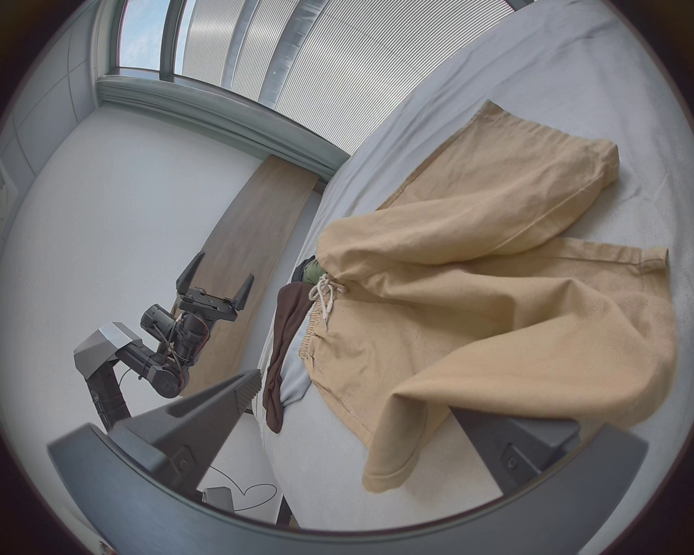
Query: How much distance separates the camera from the point at (264,356)? In centimetres, please.
Result: 68.9 cm
Query: Guess how far the point at (428,211) is from the lens. In centimetres, please.
Result: 19.0 cm
Query: What's the depth to the point at (512,207)? In centimetres, please.
Result: 9.9 cm
Query: hey which is further back, the point at (187,226) or the point at (313,426)
Result: the point at (187,226)
Query: How far back from the lens is the point at (336,289)? In centimetres, please.
Result: 34.9 cm
